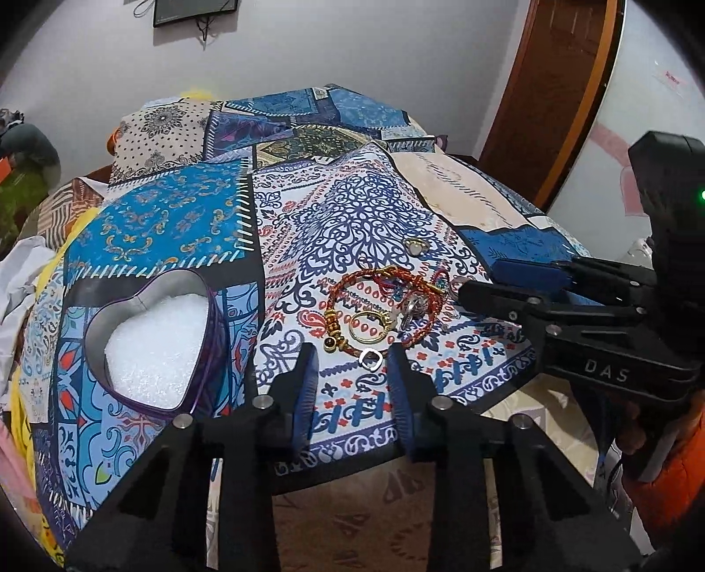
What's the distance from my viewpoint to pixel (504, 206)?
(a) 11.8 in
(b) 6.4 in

a

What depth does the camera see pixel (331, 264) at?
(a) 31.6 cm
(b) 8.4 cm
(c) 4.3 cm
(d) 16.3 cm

d

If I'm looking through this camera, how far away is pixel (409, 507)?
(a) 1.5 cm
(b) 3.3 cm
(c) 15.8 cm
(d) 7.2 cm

d

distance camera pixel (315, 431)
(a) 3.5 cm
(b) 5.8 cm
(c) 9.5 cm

c

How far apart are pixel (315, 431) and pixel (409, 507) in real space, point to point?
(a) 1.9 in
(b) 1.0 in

a

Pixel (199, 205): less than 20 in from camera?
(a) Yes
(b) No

a

